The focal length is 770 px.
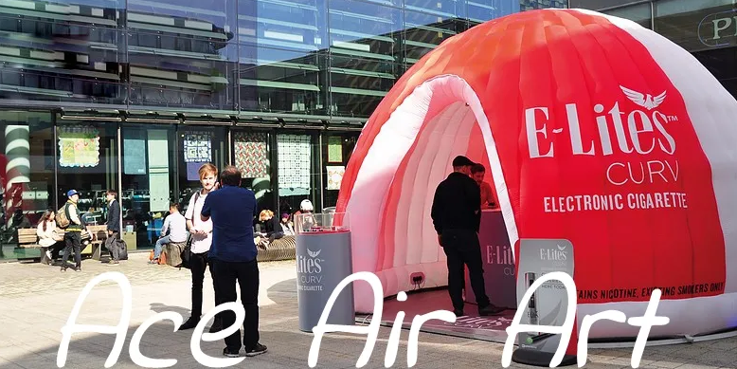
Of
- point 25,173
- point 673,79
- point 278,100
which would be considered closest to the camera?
point 673,79

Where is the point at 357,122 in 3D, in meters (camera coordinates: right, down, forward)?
(-0.36, -2.04, 25.57)

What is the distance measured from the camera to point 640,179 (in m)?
7.59

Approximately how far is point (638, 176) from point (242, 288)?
158 inches

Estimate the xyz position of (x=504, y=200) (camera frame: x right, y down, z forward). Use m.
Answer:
(1.38, 0.16, 7.86)

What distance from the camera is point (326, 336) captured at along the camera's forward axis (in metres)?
8.45

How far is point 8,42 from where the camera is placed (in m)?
19.0

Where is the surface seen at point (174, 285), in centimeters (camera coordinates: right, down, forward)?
(-358, 187, 1416)

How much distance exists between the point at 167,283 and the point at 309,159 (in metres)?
10.6

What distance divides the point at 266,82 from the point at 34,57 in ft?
22.1

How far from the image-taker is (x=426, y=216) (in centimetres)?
1212

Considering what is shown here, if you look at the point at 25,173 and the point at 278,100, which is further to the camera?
the point at 278,100

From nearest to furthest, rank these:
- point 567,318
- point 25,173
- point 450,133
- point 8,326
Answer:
point 567,318
point 8,326
point 450,133
point 25,173

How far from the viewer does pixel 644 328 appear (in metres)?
7.27

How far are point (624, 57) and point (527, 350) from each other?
3383 mm

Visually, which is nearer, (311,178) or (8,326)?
(8,326)

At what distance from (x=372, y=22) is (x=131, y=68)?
8744 mm

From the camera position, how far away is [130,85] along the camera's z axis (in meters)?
20.9

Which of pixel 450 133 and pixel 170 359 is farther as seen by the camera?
pixel 450 133

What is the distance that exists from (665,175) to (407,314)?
361cm

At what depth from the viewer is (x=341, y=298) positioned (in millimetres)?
8694

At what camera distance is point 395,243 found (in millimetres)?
11416

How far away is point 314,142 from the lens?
2482 centimetres
